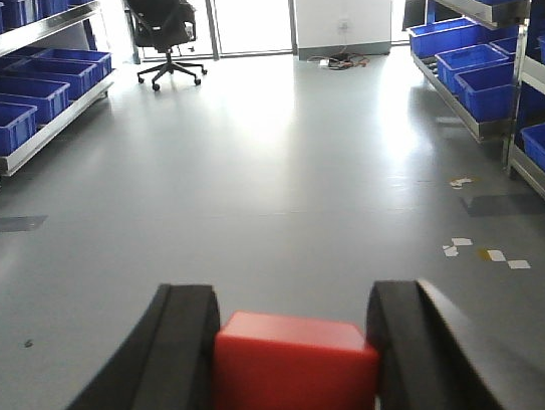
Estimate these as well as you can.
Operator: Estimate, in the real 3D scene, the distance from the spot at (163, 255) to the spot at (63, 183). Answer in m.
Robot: From the spot at (163, 255) to the spot at (63, 183) it is 1.04m.
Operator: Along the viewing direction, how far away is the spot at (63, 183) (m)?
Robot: The camera is separated from the spot at (63, 183) by 2.72m.
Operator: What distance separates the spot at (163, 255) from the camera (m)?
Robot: The distance between the camera and the spot at (163, 255) comes out to 2.01m.
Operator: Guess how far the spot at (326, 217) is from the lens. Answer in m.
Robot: From where the picture was taken, the spot at (326, 217) is about 2.15m away.
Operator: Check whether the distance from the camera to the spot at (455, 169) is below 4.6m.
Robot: Yes.
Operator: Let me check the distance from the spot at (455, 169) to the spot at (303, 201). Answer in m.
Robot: The spot at (455, 169) and the spot at (303, 201) sit about 0.79m from each other.
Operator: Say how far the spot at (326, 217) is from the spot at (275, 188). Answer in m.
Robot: Measured in 3D, the distance from the spot at (326, 217) to the spot at (275, 188) is 0.38m.
